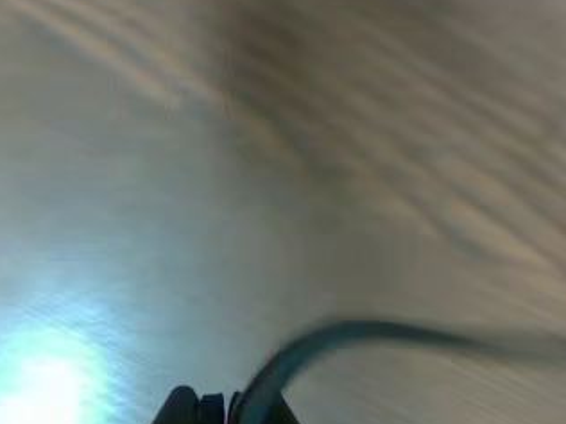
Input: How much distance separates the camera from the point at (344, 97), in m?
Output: 0.268 m.
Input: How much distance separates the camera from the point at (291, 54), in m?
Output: 0.263 m.
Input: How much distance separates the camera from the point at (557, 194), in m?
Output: 0.287 m.
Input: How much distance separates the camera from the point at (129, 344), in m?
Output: 0.258 m.
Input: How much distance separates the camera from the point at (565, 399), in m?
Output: 0.294 m.
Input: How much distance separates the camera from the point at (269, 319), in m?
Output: 0.268 m.
